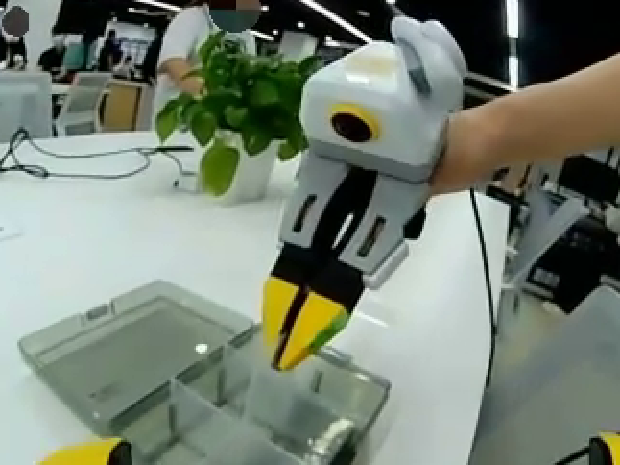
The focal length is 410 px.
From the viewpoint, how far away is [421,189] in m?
0.22

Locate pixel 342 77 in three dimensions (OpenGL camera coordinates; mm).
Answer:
(14, 75, -186)

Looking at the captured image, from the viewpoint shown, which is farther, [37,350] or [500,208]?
[500,208]

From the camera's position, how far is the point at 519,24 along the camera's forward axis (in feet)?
13.43

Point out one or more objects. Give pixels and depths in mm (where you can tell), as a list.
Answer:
- faint clear divider (267, 369)
- open plastic box (146, 427): 210 mm

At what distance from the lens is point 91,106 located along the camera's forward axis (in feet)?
8.55

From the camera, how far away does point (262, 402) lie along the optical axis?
0.940 feet

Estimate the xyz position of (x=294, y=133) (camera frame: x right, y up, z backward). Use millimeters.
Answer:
(-29, 174, -698)

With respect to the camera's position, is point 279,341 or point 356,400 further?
point 356,400

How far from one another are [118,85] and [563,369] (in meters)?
4.70

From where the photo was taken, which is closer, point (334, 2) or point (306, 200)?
point (306, 200)

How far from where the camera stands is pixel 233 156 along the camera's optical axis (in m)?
0.68

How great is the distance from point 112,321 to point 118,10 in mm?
5871

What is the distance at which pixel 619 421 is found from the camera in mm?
173

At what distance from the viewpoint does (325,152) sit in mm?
238

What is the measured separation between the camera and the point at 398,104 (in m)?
0.18

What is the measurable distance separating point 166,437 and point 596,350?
32.0cm

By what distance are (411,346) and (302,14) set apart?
5894 millimetres
